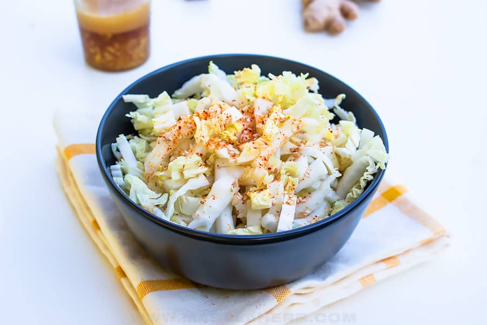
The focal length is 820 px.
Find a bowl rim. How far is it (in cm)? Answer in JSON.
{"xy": [236, 237], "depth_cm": 46.7}
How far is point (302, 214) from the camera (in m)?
0.528
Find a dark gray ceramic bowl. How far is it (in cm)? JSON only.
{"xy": [235, 249], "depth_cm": 47.5}
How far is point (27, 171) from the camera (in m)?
0.632
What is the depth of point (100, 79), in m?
0.753
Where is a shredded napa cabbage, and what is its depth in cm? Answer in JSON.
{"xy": [244, 153], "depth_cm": 52.2}
